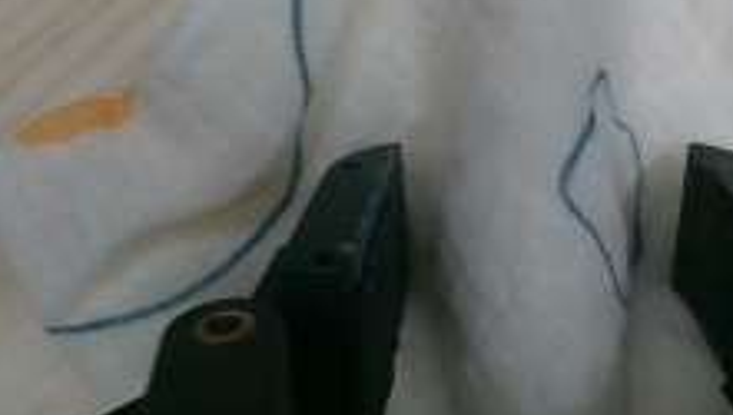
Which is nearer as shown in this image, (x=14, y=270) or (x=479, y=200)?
(x=479, y=200)

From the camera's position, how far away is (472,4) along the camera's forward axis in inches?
3.72

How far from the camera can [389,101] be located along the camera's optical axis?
0.332ft

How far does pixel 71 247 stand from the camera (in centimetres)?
10.6

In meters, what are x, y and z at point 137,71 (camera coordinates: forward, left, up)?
(0.128, 0.038, 0.023)

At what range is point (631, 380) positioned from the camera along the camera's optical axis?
0.090m

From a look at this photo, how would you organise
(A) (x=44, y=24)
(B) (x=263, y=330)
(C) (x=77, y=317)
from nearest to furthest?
(B) (x=263, y=330) → (C) (x=77, y=317) → (A) (x=44, y=24)

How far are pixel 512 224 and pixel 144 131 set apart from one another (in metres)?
0.054

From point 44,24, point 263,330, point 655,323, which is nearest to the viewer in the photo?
point 263,330

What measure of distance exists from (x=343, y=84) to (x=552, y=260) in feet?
0.131

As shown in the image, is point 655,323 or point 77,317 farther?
point 77,317

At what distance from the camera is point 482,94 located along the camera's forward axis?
8.9 cm

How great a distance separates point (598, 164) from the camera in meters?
0.085

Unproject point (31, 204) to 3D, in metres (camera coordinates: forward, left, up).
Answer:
(0.119, 0.050, 0.001)

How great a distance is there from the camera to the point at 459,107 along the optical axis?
0.093 m

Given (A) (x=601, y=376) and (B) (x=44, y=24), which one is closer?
(A) (x=601, y=376)

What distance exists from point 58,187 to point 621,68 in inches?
3.22

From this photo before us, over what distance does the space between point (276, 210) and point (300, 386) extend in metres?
0.033

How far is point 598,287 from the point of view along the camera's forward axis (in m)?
0.081

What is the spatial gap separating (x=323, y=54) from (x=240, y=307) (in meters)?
0.045

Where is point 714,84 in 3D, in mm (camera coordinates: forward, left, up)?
(94, -49, 17)

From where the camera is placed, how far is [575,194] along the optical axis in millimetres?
83

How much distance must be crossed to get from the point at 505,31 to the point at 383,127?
22 mm
